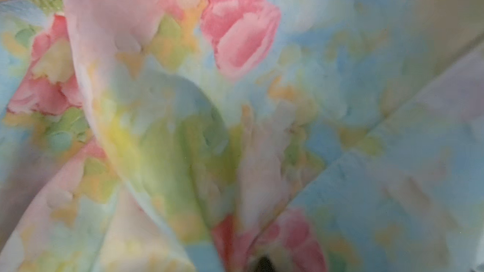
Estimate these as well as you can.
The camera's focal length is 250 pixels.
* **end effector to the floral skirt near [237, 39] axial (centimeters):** 3
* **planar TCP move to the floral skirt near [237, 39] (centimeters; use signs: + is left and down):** [0, -7]
